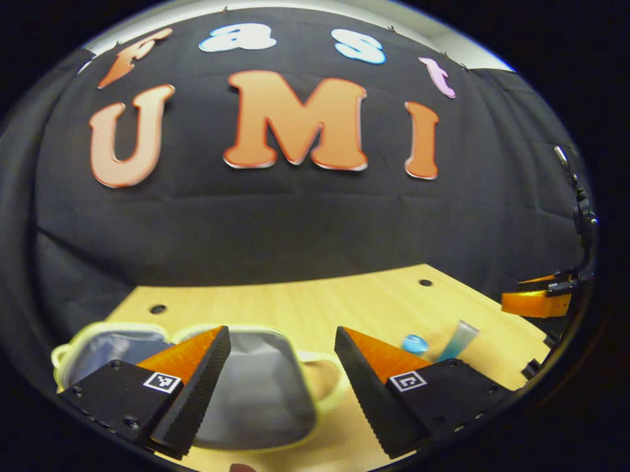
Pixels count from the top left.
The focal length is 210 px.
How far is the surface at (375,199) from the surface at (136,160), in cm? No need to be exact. 69 cm.
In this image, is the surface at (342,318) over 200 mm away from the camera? Yes.
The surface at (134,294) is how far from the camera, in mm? 471 mm.
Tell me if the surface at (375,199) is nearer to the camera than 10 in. No.
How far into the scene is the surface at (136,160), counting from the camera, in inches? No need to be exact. 14 in.
